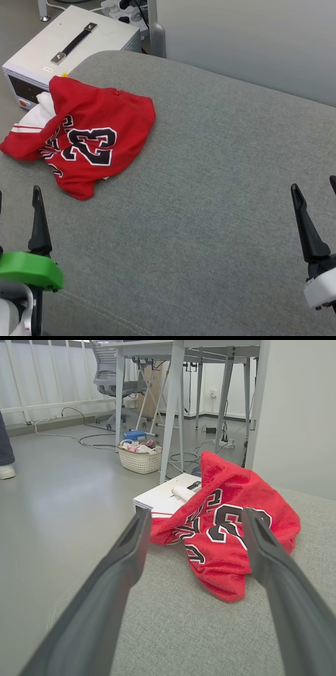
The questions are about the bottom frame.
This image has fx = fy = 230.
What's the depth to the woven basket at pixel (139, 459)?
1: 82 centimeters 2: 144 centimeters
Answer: 2
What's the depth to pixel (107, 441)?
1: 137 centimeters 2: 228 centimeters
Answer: 2
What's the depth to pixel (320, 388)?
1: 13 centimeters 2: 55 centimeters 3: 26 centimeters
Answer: 2
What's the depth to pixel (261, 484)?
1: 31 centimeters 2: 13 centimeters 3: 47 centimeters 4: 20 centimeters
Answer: 1
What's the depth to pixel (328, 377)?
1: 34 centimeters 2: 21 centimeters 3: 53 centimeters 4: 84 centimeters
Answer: 3
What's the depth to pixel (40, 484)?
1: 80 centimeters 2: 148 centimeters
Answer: 2
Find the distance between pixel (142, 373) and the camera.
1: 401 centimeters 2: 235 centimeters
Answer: 2
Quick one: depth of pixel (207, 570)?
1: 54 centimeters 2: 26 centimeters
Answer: 2
